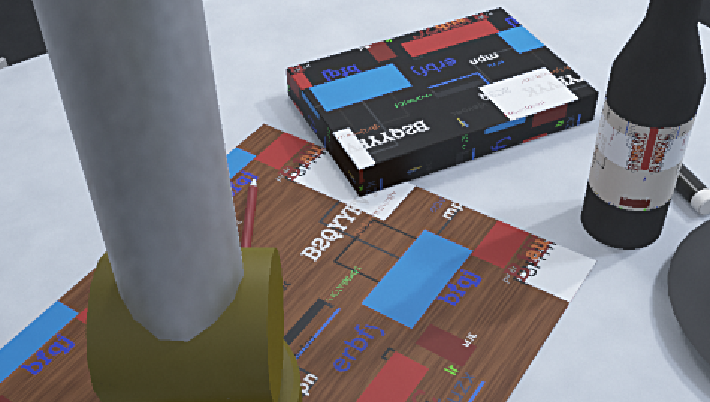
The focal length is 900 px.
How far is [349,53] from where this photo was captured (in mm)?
823

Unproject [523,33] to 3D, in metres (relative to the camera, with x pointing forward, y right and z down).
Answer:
(0.838, 0.156, -0.155)

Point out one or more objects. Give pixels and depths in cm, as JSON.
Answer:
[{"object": "box", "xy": [437, 99], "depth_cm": 76.8}, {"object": "pen", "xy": [248, 214], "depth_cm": 70.2}, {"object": "bottle", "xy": [650, 103], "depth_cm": 59.0}]

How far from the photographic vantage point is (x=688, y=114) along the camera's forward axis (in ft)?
1.966

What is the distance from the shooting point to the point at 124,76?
35.8 centimetres

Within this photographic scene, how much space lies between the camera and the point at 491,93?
772 millimetres

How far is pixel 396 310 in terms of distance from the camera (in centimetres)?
63.9

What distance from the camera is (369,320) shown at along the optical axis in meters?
0.632

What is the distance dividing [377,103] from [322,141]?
0.057 meters

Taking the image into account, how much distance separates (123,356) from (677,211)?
44.7cm

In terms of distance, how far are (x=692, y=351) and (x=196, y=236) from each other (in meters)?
0.361

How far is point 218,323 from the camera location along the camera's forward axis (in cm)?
47.1

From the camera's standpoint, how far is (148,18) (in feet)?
1.133

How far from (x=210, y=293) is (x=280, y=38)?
0.495 m

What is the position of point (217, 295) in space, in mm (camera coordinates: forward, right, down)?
(462, -71, 49)
